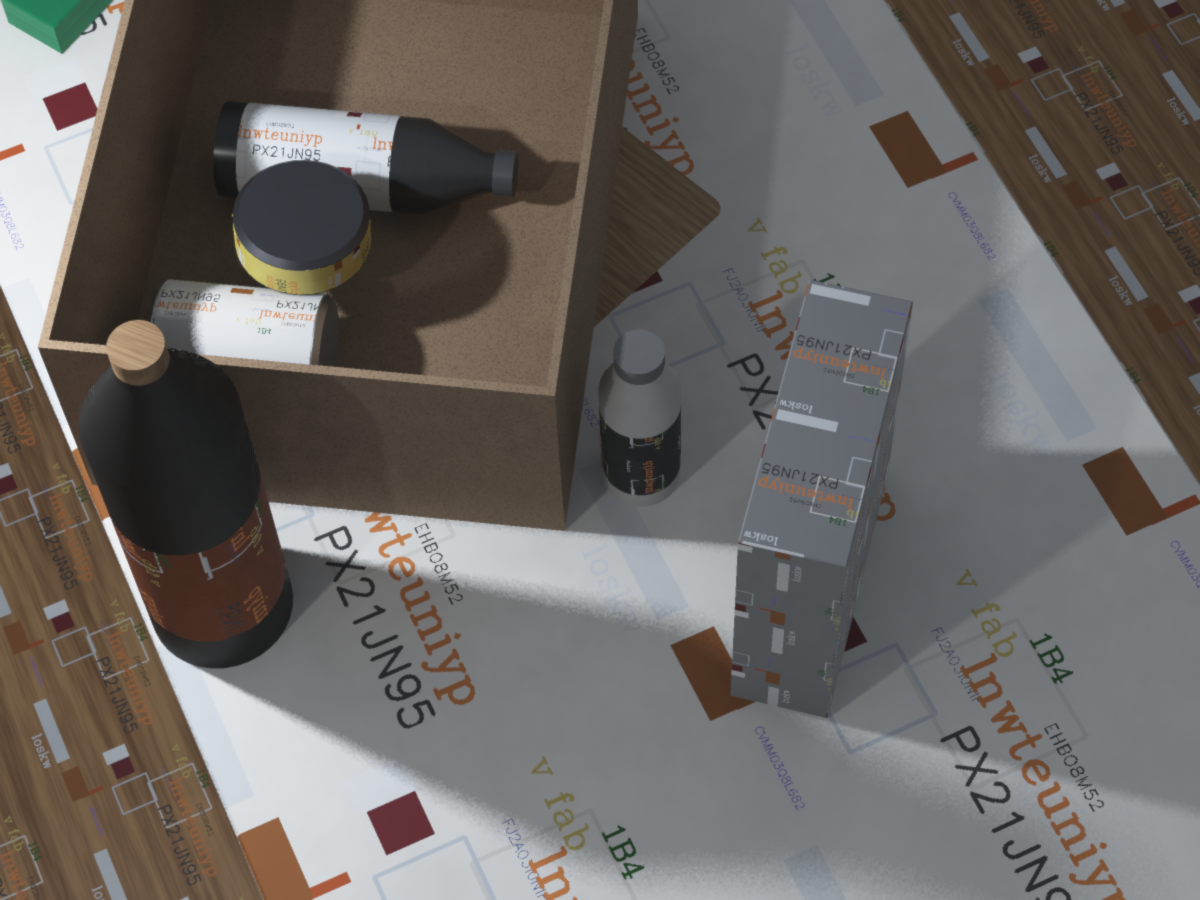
Distance (the surface at 414,113, the box at 817,497) (meters): 0.51
the can at 302,227 depth from viewpoint (meters): 1.71
est. distance the surface at 410,449 to the can at 302,227 (meters): 0.17
the box at 817,497 camera distance (meters): 1.49
